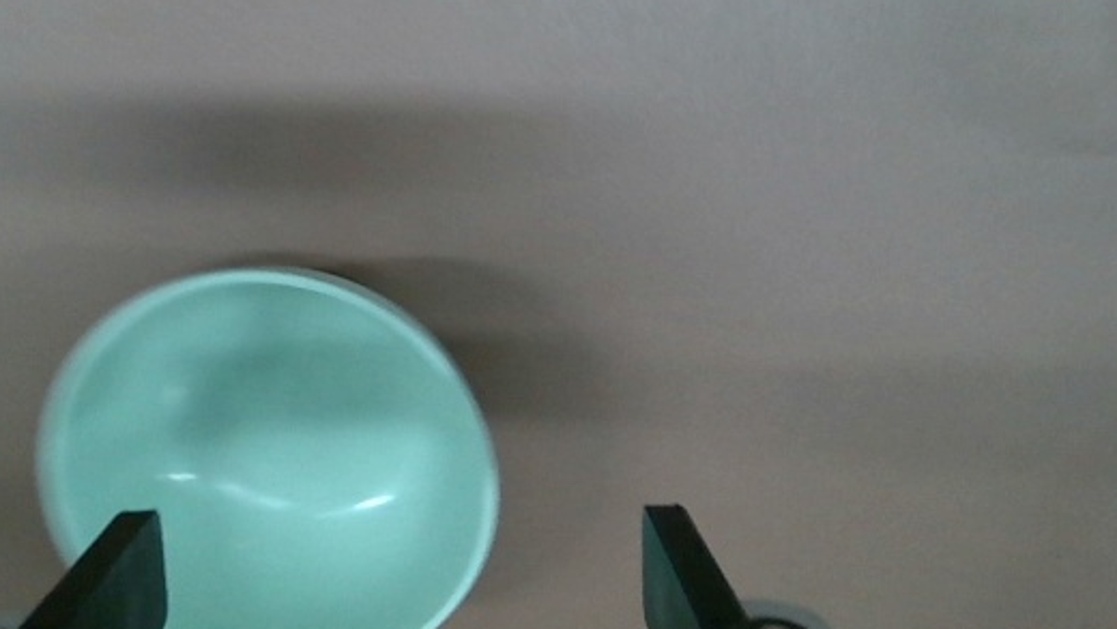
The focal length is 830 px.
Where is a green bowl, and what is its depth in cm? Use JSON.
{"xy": [299, 434], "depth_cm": 29.4}
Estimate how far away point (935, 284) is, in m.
0.276
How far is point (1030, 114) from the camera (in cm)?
26.2
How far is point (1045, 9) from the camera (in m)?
0.255
